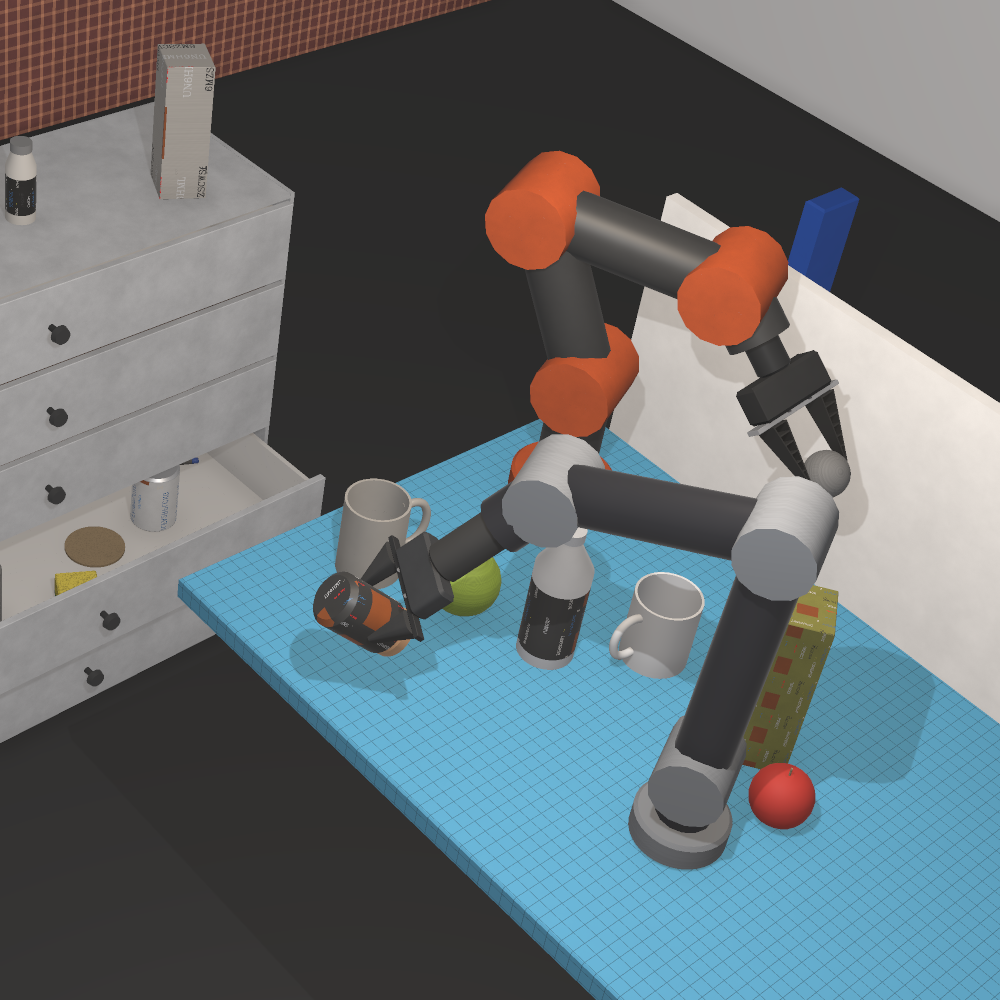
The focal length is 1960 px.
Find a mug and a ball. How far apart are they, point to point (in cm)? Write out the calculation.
Mug: pixel (659, 625), depth ≈ 218.6 cm
Ball: pixel (829, 471), depth ≈ 226.6 cm
Difference in the image plane ≈ 26.6 cm
Depth difference = 226.6 − 218.6 = 8.0 cm
Straight-line distance = √(difference in the image plane² + depth difference²) = √(26.6² + 8.0²) = 27.8 cm
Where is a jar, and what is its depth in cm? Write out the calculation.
Location: (356, 611)
Edges: (349, 640), (377, 590)
Span in pixels = √((377 − 349)² + (640 − 590)²) = 57 px
Physical span ≈ 5.8 cm
Distance from the camera = focal length × physical span ÷ span in pixels = 1960 × 5.8 ÷ 57 = 199.4 cm
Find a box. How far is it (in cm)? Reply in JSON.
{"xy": [792, 679], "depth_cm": 206.2}
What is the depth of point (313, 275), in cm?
408.1
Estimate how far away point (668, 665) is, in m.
2.224
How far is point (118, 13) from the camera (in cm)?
433.5
